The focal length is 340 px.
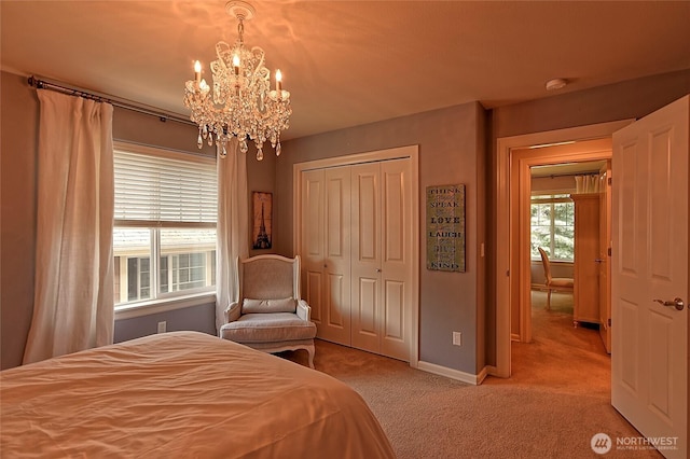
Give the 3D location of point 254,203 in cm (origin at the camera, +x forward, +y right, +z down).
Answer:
(419, -111, -32)

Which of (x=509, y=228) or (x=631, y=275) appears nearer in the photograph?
(x=631, y=275)

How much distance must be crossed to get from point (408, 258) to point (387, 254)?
0.80 feet

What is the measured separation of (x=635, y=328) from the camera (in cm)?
234

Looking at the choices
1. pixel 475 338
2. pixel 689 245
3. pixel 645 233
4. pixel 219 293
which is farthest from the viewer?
pixel 219 293

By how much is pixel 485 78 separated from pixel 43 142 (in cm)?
330

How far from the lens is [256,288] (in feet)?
12.3

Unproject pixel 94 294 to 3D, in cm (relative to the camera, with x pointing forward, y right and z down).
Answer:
(270, -198, 52)

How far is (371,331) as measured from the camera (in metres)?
3.70

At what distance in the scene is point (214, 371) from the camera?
4.90 feet

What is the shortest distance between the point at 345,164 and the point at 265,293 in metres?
1.69

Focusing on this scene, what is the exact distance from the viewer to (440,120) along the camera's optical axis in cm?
318

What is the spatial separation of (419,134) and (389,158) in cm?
39

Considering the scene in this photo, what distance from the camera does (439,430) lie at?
2.26 meters

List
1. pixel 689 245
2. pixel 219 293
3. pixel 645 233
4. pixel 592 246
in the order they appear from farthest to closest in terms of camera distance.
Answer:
1. pixel 592 246
2. pixel 219 293
3. pixel 645 233
4. pixel 689 245

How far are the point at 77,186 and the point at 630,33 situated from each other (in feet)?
12.6

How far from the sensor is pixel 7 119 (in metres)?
2.40

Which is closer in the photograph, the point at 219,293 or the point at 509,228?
the point at 509,228

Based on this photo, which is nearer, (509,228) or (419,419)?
(419,419)

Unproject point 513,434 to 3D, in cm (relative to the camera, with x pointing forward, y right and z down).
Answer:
(221, 109, 133)

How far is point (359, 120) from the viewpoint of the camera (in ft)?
11.7

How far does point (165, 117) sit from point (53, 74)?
89 cm

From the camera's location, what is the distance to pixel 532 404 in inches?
102
